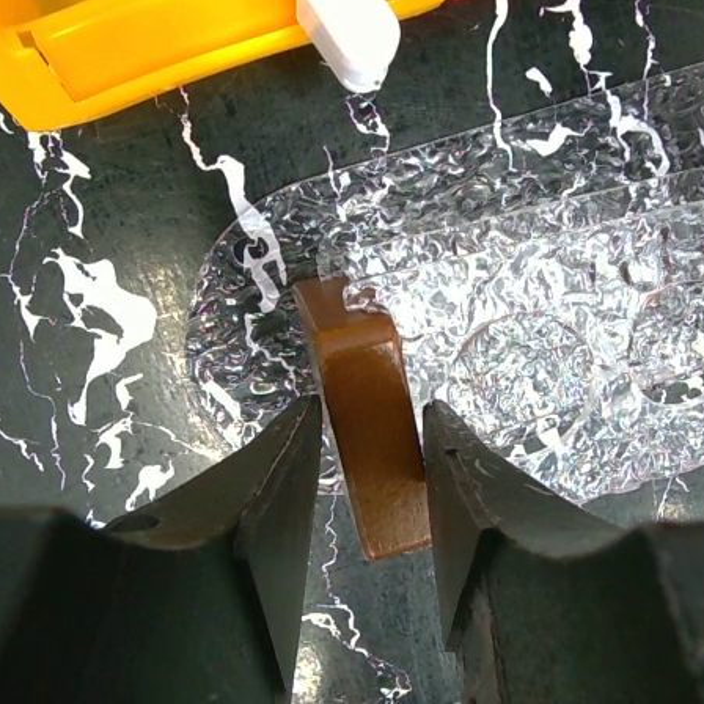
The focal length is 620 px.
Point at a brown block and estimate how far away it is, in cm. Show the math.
Position in the image: (355, 354)
Endpoints: (331, 423), (410, 402)
Size in pixels = sqrt((410 - 331)^2 + (423 - 402)^2) = 82 px
Actual size ≈ 1.9 cm
Distance from the camera = focal length * actual size / size in pixels = 620 * 1.9 / 82 = 14.4 cm
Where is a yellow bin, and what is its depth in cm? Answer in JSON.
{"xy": [73, 35], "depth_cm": 14.2}
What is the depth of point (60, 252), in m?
0.192
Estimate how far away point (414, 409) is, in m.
0.144
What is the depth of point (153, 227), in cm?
19.6
